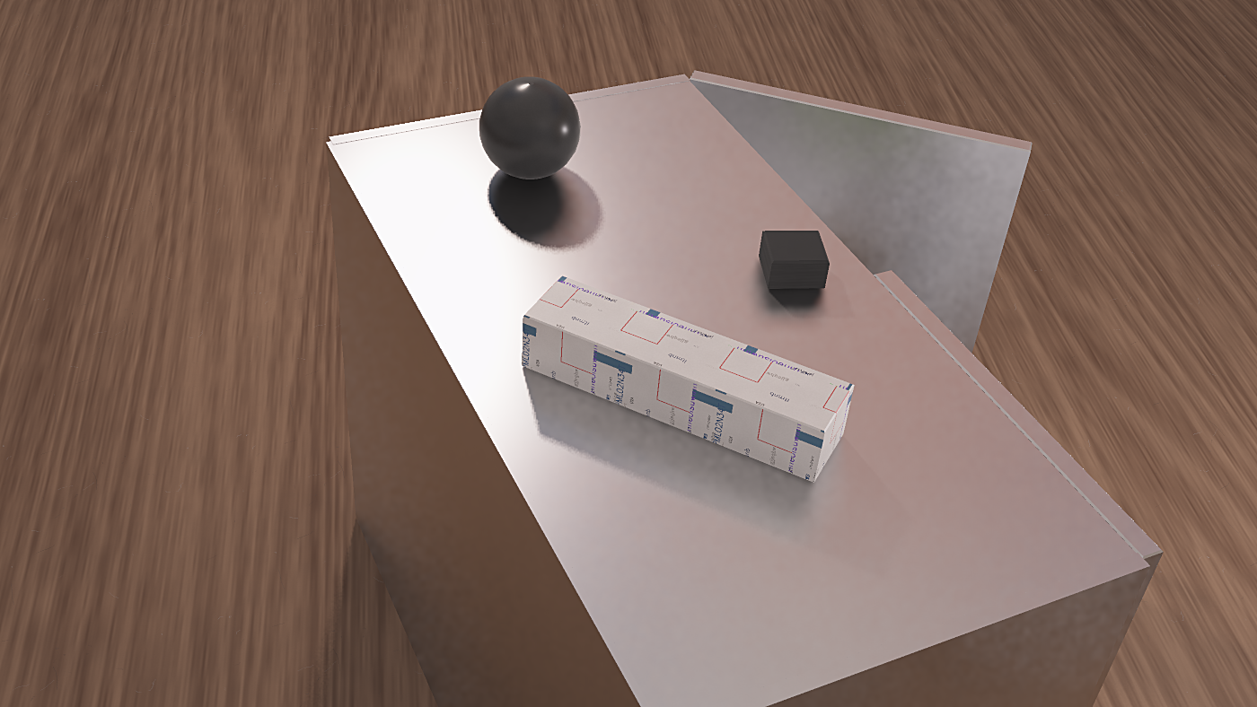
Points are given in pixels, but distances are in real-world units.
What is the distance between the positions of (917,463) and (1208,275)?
94.2 centimetres

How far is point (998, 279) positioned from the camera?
154.0 centimetres

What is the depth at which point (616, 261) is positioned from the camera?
0.895 meters

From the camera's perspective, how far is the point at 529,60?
1.833 metres

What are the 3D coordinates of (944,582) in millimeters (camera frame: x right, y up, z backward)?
(156, -113, -710)

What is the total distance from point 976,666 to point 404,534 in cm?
47.0

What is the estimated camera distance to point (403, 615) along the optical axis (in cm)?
112.0

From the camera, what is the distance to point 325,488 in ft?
4.066

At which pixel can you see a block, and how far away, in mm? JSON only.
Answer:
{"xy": [794, 259], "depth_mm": 872}

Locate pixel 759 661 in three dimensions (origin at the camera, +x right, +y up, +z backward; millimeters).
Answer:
(61, -143, -666)

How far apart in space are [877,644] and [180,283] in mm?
973

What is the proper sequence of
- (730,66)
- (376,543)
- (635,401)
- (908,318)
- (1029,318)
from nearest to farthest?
(635,401) < (908,318) < (376,543) < (1029,318) < (730,66)

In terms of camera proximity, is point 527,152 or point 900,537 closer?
point 900,537

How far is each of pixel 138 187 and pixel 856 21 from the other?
982 millimetres

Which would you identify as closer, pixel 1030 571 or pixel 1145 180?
pixel 1030 571

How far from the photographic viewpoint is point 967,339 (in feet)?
3.759

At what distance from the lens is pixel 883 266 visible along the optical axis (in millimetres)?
1128

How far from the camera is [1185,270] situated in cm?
157.7
